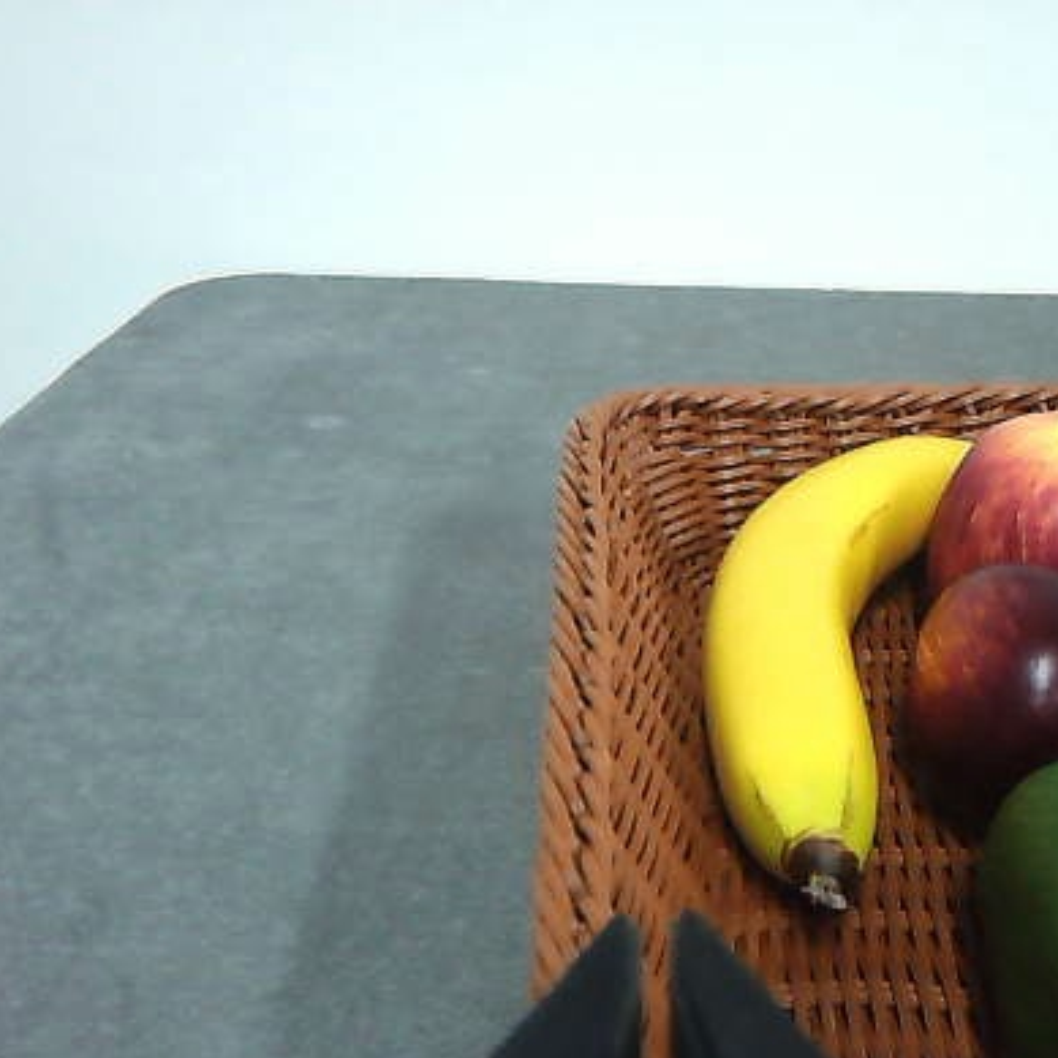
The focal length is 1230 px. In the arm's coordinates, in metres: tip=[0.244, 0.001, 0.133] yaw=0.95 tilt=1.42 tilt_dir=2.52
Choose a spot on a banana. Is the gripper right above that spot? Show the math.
Banana: pixel (798, 656)
Where the gripper would land: below the image
Offset right in the image ≈ 0.032 m
Offset up in the image ≈ 0.160 m
Image right, in the arm's axes = (cos(yaw), sin(yaw)) = (cos(0.95), sin(0.95)) = (0.582, 0.813)
Image up, in the arm's axes = (-sin(yaw), cos(yaw)) = (-0.813, 0.582)
Move = offset right · image right + offset up · image up = 0.032 · (0.582, 0.813) + 0.160 · (-0.813, 0.582) = (-0.111, 0.119) m
Goal = tip + move = (0.244, 0.001) + (-0.111, 0.119) = (0.133, 0.120) m
Distance to move = √((-0.111)² + 0.119²) = 0.163 m
Lined up (within 0.02 m)? 0.163 ≥ 0.02, so no
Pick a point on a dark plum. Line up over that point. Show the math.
Dark plum: pixel (1045, 667)
Where the gripper would land: below the image
Offset right in the image ≈ 0.083 m
Offset up in the image ≈ 0.140 m
Image right, in the arm's axes = (cos(yaw), sin(yaw)) = (cos(0.95), sin(0.95)) = (0.582, 0.813)
Image up, in the arm's axes = (-sin(yaw), cos(yaw)) = (-0.813, 0.582)
Move = offset right · image right + offset up · image up = 0.083 · (0.582, 0.813) + 0.140 · (-0.813, 0.582) = (-0.066, 0.149) m
Goal = tip + move = (0.244, 0.001) + (-0.066, 0.149) = (0.178, 0.150) m
Distance to move = √((-0.066)² + 0.149²) = 0.163 m
Lined up already (within 0.02 m)? 0.163 ≥ 0.02, so no
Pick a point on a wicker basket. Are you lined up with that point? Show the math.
Wicker basket: pixel (613, 708)
Where the gripper would land: below the image
Offset right in the image ≈ -0.011 m
Offset up in the image ≈ 0.124 m
Image right, in the arm's axes = (cos(yaw), sin(yaw)) = (cos(0.95), sin(0.95)) = (0.582, 0.813)
Image up, in the arm's axes = (-sin(yaw), cos(yaw)) = (-0.813, 0.582)
Move = offset right · image right + offset up · image up = -0.011 · (0.582, 0.813) + 0.124 · (-0.813, 0.582) = (-0.107, 0.063) m
Goal = tip + move = (0.244, 0.001) + (-0.107, 0.063) = (0.137, 0.064) m
Distance to move = √((-0.107)² + 0.063²) = 0.124 m
Lined up (within 0.02 m)? 0.124 ≥ 0.02, so no
